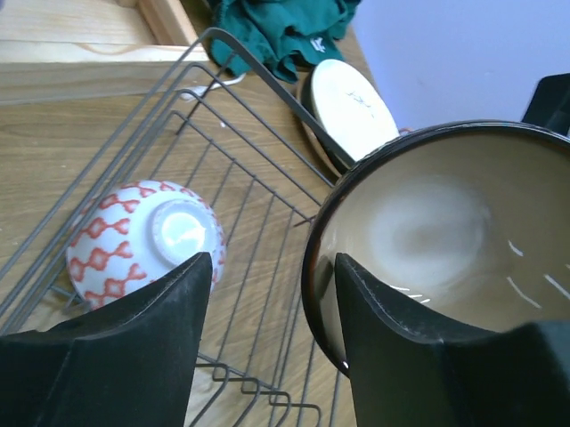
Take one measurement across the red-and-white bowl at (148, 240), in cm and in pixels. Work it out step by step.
Real size ≈ 10.5 cm
Edges: (66, 253), (221, 227)
Apparent size = √((221 - 66)² + (253 - 227)²) = 157 px
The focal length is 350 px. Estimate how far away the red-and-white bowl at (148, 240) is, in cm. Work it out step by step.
Distance = focal length × real size / apparent size = 350 × 10.5 / 157 = 23.4 cm
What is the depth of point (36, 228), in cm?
22.8
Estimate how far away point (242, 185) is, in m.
0.40
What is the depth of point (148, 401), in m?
0.08
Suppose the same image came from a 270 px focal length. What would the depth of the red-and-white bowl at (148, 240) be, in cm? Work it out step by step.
Distance = focal length × real size / apparent size = 270 × 10.5 / 157 = 18.1 cm
